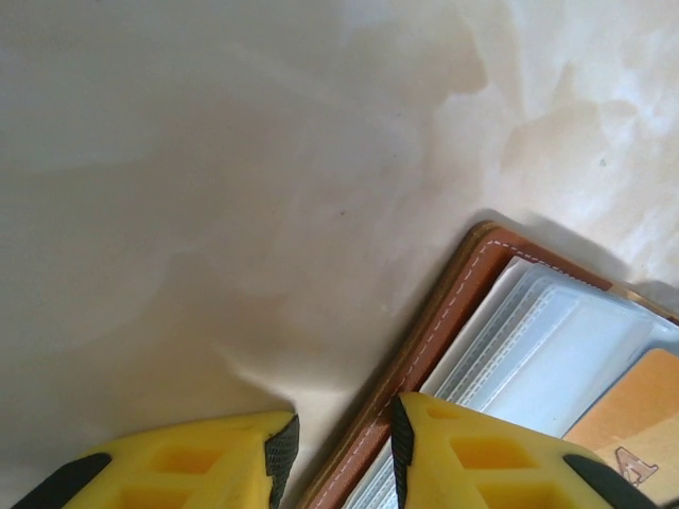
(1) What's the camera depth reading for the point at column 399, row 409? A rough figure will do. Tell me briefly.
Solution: Looking through the camera, the point at column 399, row 409 is about 9cm away.
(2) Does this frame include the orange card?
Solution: yes
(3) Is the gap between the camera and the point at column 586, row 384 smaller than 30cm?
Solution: yes
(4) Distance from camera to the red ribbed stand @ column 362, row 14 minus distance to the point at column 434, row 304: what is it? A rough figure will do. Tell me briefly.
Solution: I'd need a view that shows the red ribbed stand, and this one doesn't.
